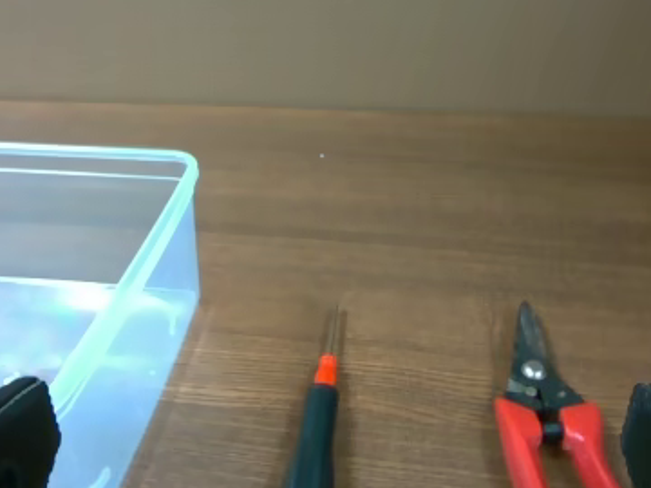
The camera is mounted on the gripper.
Prompt: Along the direction of approach, how far does the green-handled screwdriver lie ahead of the tips in m?
Response: Approximately 0.103 m

Prompt: Along the direction of approach, how far does the pliers at (547, 414) lie ahead of the tips in m?
Response: Approximately 0.147 m

Prompt: Compute the lateral displacement of the pliers at (547, 414) from the center of the fingertips. (in m)
Response: Right: 0.101 m

Prompt: Which way is the green-handled screwdriver from the gripper, left or right?
Response: Left

Prompt: vertical offset of the pliers at (547, 414) from the tool axis in the gripper's frame in m?
Response: Down: 0.149 m

Prompt: tell me up or down in the wrist image to point at the green-handled screwdriver
Response: Down

